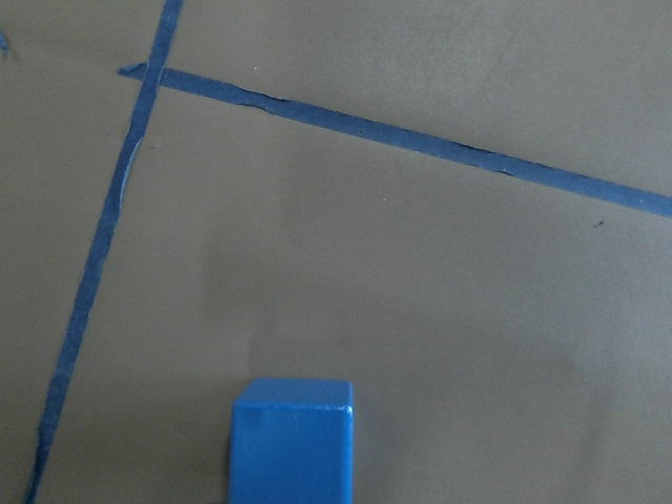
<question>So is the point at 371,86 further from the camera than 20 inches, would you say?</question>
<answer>No.</answer>
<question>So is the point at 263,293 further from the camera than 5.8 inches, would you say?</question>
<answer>Yes.</answer>
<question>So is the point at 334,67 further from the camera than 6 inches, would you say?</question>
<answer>Yes.</answer>
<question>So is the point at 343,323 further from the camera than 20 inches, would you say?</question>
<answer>No.</answer>
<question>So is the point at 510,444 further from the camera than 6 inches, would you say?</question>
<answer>Yes.</answer>
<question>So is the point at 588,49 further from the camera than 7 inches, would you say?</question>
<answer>Yes.</answer>
